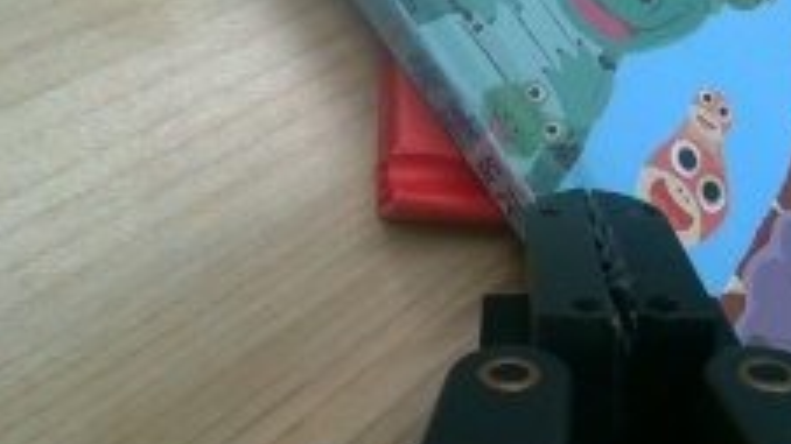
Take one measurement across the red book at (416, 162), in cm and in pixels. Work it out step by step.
Physical span ≈ 1.3 cm
Endpoints: (379, 190), (450, 139)
Span in the image = √((450 - 379)² + (190 - 139)²) = 87 px
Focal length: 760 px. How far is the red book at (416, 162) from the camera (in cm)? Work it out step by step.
Distance = focal length · physical span / span in the image = 760 · 1.3 / 87 = 11.4 cm
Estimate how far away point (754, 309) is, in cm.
12.5
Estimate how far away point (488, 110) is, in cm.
9.8
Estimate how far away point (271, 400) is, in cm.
10.5
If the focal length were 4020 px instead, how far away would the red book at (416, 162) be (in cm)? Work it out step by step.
Distance = focal length · physical span / span in the image = 4020 · 1.3 / 87 = 60.1 cm
